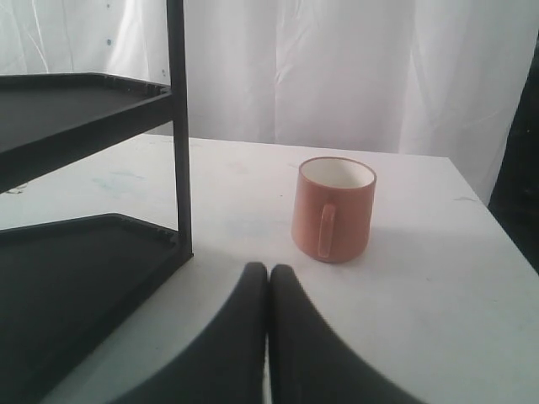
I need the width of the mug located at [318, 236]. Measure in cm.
8.0 centimetres
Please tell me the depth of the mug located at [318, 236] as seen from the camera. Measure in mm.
424 millimetres
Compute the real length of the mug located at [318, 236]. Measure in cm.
11.8 centimetres
